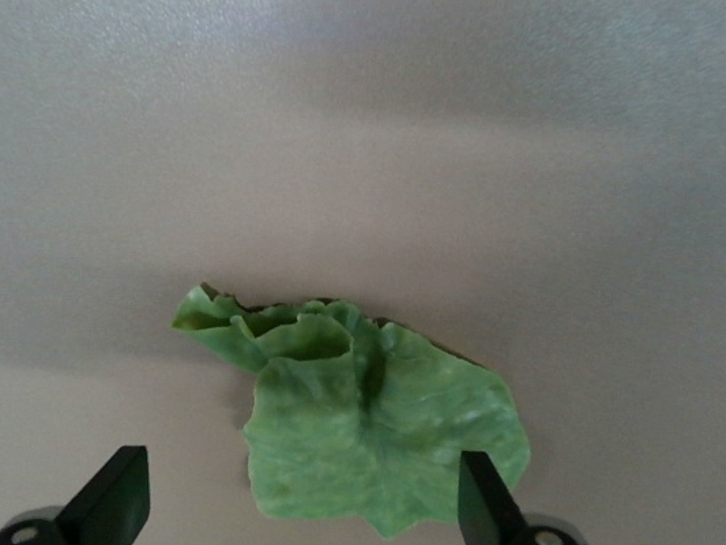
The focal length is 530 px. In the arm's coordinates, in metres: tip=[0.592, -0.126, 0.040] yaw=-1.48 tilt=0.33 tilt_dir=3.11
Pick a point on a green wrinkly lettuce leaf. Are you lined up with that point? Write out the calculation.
Green wrinkly lettuce leaf: at (368, 413)
Spot straight below the gripper: (311, 418)
Error right in the picture ~ 0.021 m
Error up in the picture ~ -0.005 m
Picture right, in the arm's axes = (cos(yaw), sin(yaw)) = (cos(-1.48), sin(-1.48)) = (0.091, -0.996)
Picture up, in the arm's axes = (-sin(yaw), cos(yaw)) = (0.996, 0.091)
Move = error right * picture right + error up * picture up = 0.021 * (0.091, -0.996) + (-0.005) * (0.996, 0.091) = (-0.003, -0.021) m
New position = tip + move = (0.592, -0.126) + (-0.003, -0.021) = (0.589, -0.147) m
Distance to move = sqrt((-0.003)**2 + (-0.021)**2) = 0.021 m
Lined up (within 0.02 m)? 0.021 >= 0.02, so no
